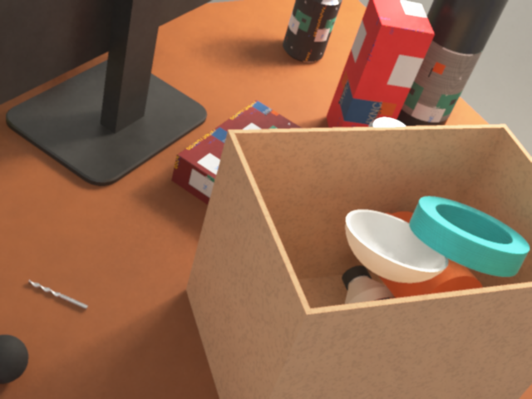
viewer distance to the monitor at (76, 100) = 97 centimeters
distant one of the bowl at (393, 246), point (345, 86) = point (345, 86)
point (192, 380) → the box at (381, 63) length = 46 centimeters
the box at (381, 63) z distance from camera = 95 centimeters
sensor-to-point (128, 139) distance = 94 centimeters
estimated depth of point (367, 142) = 72 centimeters
